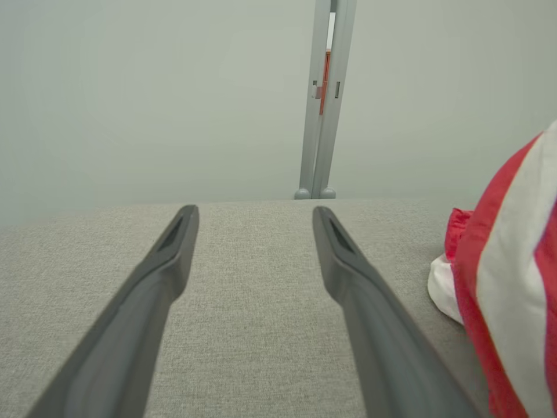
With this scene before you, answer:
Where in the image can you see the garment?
(543, 278)

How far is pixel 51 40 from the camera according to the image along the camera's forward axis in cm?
48.5

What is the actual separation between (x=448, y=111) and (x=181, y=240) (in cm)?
78.2

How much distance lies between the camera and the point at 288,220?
1.207 ft

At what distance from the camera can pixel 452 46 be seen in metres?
0.620

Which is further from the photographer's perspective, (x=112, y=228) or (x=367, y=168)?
(x=367, y=168)

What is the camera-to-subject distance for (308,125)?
2.178ft

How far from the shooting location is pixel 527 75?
0.677 meters

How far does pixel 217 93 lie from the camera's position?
1.949ft

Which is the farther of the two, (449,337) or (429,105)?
(429,105)

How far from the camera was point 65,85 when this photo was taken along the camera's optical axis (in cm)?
53.0

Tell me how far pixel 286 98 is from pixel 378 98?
206 mm

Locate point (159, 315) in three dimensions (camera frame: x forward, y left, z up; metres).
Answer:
(0.071, 0.031, -0.028)

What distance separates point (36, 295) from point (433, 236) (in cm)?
42.0

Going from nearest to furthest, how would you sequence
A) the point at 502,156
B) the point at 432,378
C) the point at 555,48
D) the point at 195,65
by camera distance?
the point at 432,378 → the point at 195,65 → the point at 555,48 → the point at 502,156

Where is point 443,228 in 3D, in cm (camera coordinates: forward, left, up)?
(37.0, -20.2, -2.4)

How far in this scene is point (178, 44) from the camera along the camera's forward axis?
53.3 centimetres

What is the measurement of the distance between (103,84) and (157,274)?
0.640 m
